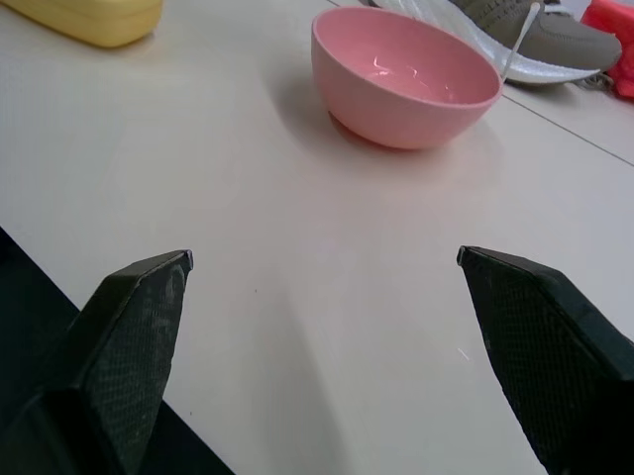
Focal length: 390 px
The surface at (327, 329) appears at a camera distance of 6.6 inches.
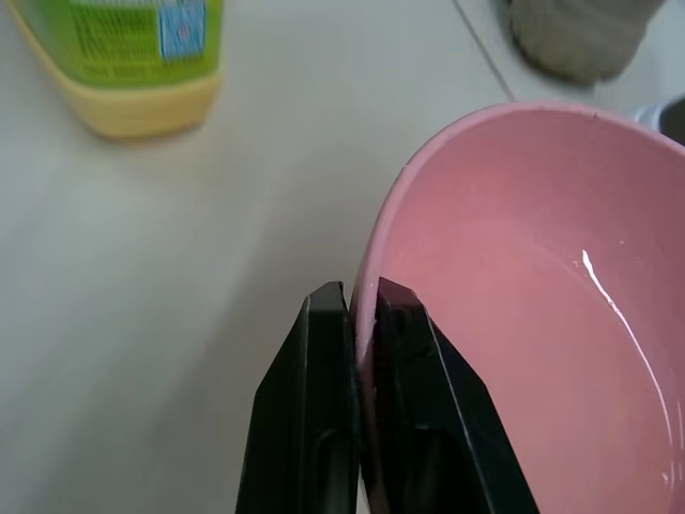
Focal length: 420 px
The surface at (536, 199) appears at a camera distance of 5.4 inches.
